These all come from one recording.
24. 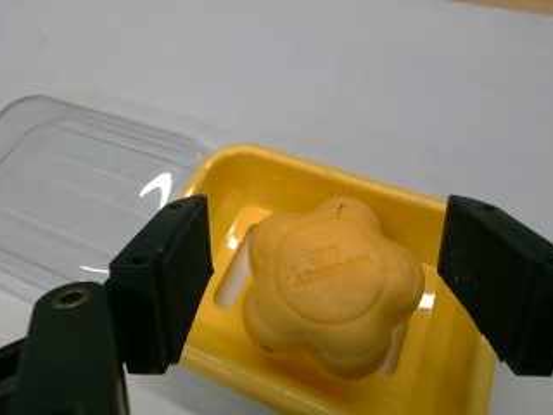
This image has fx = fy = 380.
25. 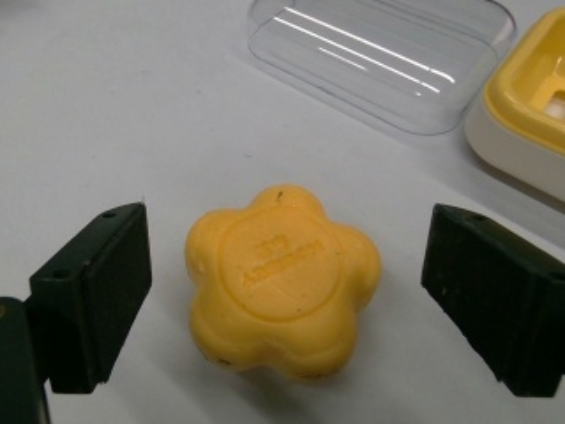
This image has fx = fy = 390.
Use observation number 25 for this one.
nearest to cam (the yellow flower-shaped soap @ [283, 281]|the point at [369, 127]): yellow flower-shaped soap @ [283, 281]
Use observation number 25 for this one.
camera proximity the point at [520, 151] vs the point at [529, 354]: point at [529, 354]
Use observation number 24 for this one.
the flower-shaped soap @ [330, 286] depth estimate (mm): 122
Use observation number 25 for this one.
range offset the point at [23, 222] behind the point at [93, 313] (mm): 94
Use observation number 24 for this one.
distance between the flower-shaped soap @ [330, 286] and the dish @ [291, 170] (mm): 59
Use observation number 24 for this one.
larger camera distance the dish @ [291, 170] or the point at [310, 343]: dish @ [291, 170]
